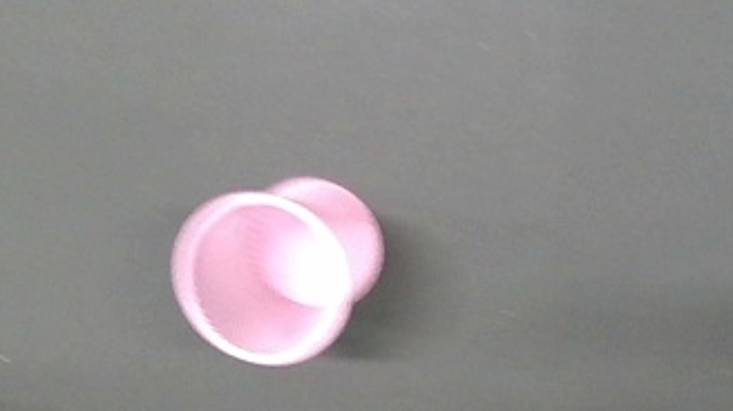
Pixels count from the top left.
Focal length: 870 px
Before the grasp: does the pink cup fit within a 200 mm grip aperture? True or false? True.
